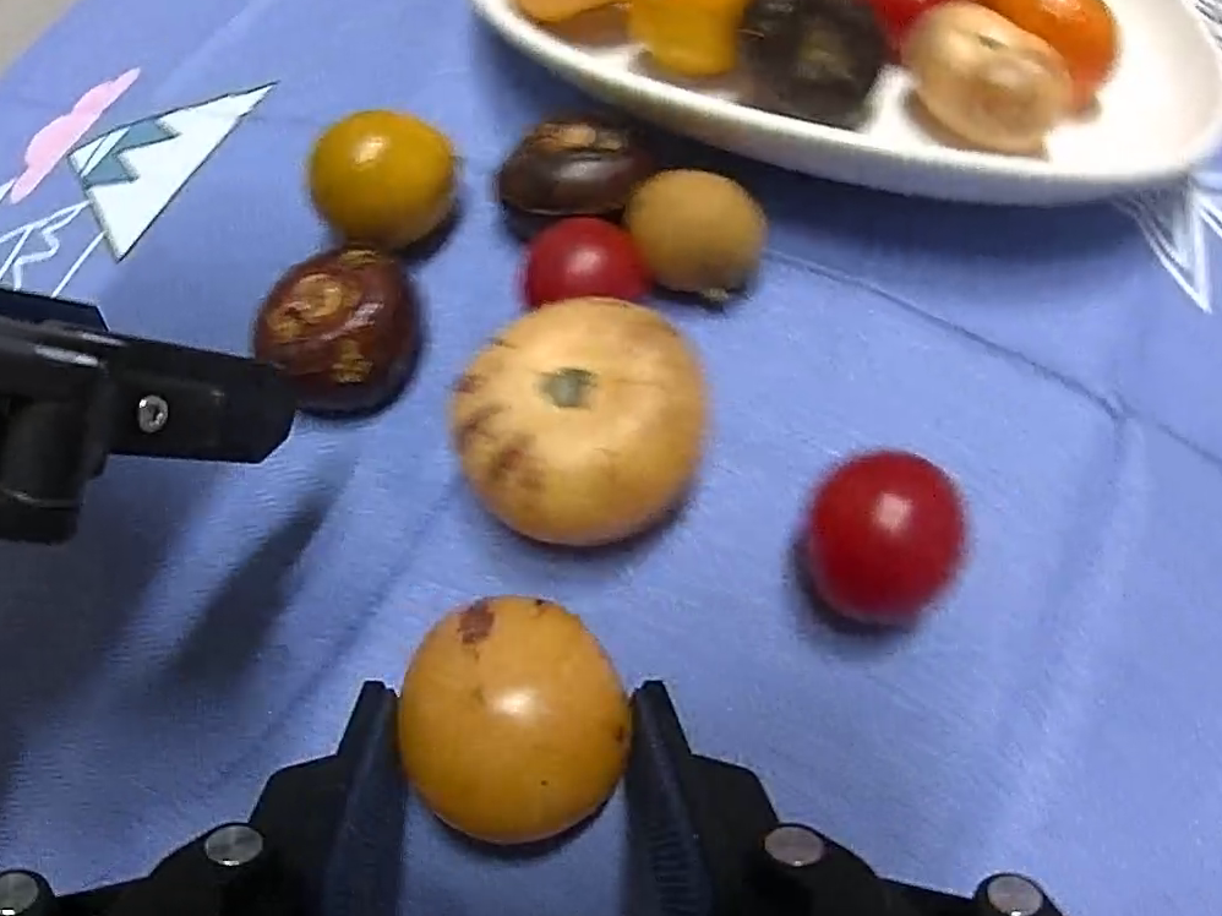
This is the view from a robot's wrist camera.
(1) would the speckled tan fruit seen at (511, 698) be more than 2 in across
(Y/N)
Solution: N
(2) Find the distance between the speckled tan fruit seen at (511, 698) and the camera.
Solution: Depth: 10.7 cm.
